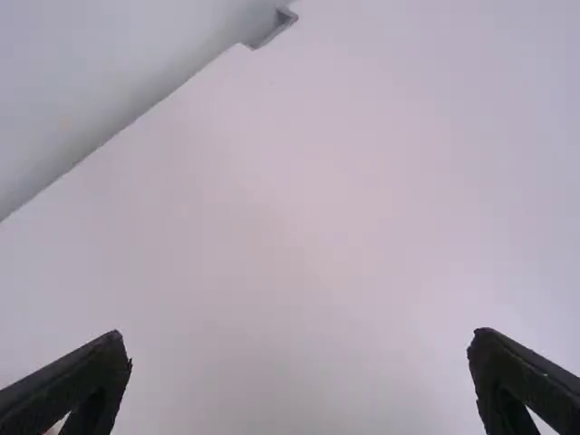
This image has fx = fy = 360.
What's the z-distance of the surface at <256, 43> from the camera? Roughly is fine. 0.39 metres
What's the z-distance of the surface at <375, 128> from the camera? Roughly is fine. 0.30 metres
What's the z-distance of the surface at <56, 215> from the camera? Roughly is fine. 0.34 metres
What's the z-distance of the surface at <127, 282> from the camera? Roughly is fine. 0.29 metres
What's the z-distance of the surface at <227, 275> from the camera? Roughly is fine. 0.27 metres
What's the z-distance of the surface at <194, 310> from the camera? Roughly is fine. 0.26 metres
